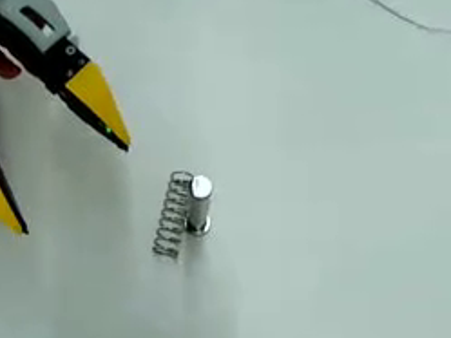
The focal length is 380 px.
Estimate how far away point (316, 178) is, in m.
0.26
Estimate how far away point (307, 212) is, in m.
0.25
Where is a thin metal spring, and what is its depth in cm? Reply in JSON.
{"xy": [172, 215], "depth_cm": 23.2}
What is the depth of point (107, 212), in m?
0.23
